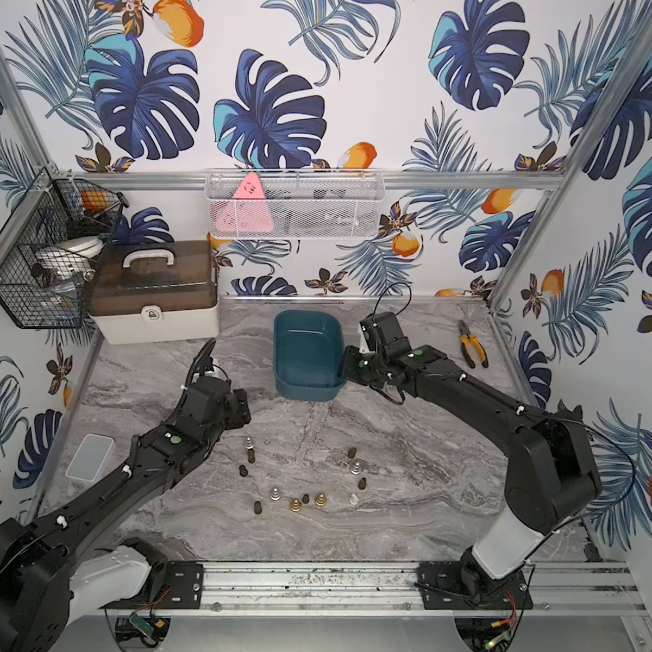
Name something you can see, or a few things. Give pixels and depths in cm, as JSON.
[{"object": "white storage case brown lid", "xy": [156, 292], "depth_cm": 103.2}, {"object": "pink triangle card", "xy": [252, 219], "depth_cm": 90.0}, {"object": "black wire basket", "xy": [43, 259], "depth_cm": 81.6}]
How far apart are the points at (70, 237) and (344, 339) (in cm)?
67.0
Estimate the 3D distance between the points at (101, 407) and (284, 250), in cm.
63.8
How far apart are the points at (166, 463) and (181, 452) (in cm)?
3.0
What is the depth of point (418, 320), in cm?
120.0
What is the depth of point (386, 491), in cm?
88.0
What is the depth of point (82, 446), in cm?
91.9
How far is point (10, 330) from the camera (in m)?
0.792
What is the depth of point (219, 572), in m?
0.789
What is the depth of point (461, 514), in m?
0.849
